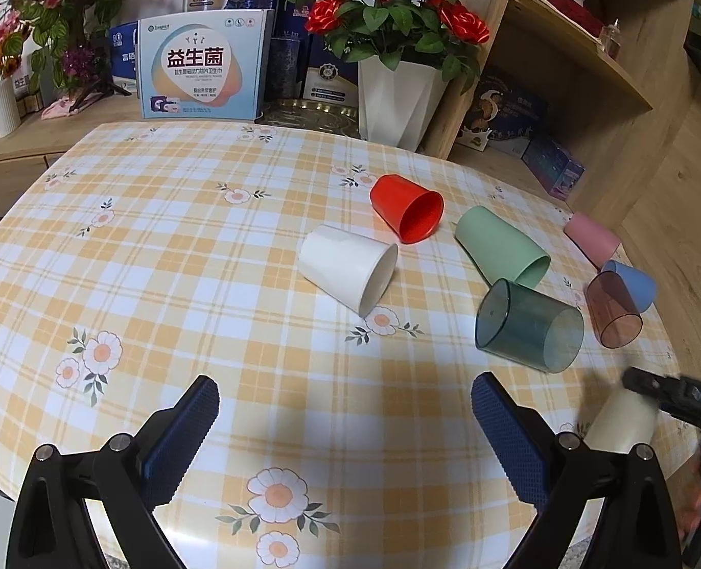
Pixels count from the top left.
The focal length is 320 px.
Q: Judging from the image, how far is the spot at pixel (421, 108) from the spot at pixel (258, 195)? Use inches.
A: 13 in
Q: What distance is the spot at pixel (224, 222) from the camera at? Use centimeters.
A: 31 cm
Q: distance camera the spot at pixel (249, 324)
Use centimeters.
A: 24 cm
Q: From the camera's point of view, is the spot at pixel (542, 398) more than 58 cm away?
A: no
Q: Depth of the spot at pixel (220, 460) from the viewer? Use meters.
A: 0.17 m
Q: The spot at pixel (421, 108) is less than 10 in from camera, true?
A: no
